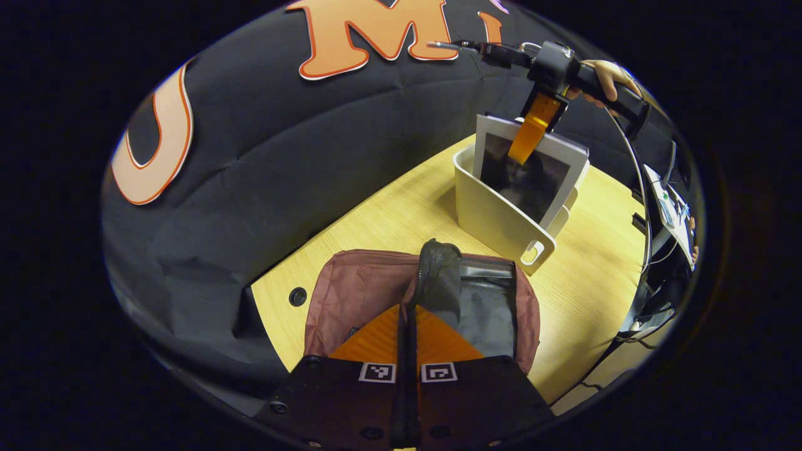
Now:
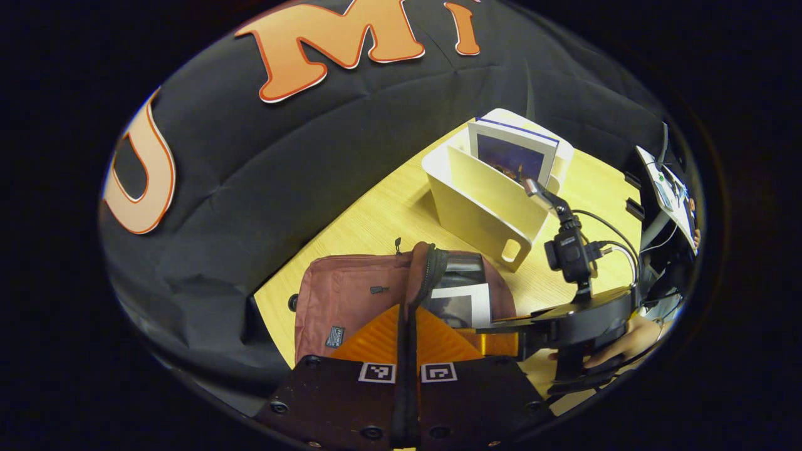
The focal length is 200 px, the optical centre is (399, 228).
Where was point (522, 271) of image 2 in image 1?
[538, 275]
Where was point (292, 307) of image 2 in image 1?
[293, 302]
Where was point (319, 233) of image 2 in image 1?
[329, 226]
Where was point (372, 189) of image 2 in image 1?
[388, 186]
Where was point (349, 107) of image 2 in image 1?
[381, 97]
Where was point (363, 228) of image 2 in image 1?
[377, 224]
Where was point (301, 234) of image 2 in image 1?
[311, 224]
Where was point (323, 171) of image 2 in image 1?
[346, 159]
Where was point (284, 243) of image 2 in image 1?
[292, 232]
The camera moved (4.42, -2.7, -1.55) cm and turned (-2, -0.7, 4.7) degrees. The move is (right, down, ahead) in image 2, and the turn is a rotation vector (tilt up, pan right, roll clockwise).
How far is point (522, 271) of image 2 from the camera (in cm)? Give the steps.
Same point in image 1: (538, 275)
Lens distortion: too large to triangulate
Depth by eye ≈ 34.9 cm
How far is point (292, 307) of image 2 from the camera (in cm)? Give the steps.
Same point in image 1: (293, 302)
Lens distortion: too large to triangulate
Depth by eye ≈ 42.9 cm
